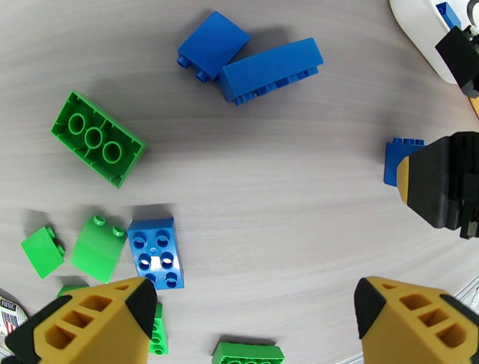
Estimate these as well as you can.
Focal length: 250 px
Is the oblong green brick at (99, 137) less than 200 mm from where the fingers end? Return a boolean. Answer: true
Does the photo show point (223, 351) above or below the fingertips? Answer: below
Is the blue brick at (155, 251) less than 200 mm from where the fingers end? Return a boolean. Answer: true
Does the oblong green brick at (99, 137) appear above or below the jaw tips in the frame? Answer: above
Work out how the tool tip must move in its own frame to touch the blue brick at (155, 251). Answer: left 60 mm, down 26 mm, forward 53 mm
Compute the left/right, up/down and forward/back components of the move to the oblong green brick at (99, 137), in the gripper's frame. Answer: left 96 mm, up 43 mm, forward 77 mm
